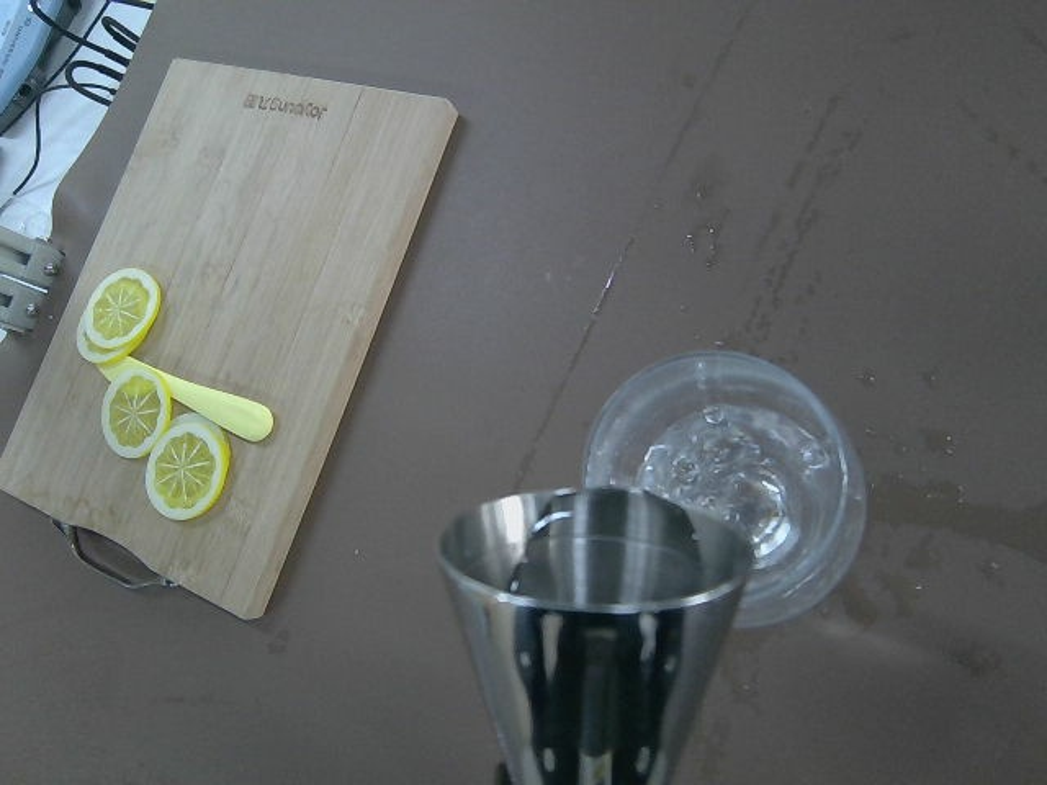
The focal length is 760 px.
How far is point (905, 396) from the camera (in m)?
0.352
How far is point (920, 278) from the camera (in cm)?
36.1
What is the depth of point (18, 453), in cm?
51.5
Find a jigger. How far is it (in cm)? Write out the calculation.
Location: (615, 625)
Edges: (465, 636), (725, 636)
Apparent size = 725 − 465 = 260 px
True size ≈ 5.2 cm
Depth = focal length × true size / apparent size = 760 × 5.2 / 260 = 15.2 cm
